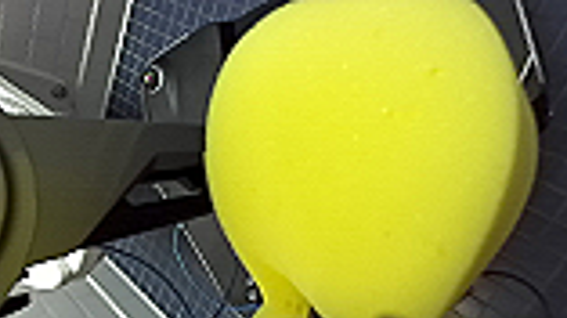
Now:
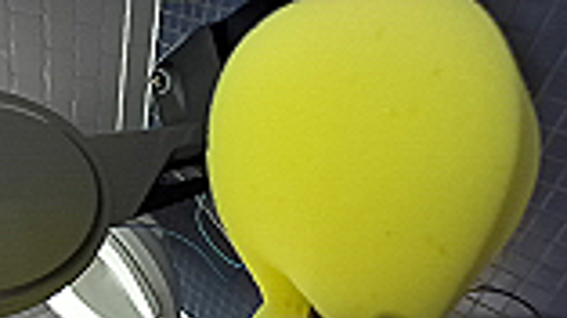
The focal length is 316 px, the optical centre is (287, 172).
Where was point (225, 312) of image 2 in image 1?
out of view
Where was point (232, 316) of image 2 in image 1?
out of view
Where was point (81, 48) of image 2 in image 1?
[71, 36]
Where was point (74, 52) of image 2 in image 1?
[62, 39]
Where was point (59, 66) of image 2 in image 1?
[43, 52]
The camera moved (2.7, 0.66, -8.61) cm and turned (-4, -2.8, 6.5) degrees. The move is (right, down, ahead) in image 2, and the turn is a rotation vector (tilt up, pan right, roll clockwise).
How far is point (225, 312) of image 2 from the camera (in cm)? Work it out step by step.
In image 1: out of view, so can't triangulate
Depth ≈ 114.9 cm
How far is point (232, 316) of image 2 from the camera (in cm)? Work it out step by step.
In image 1: out of view, so can't triangulate
Depth ≈ 113.3 cm
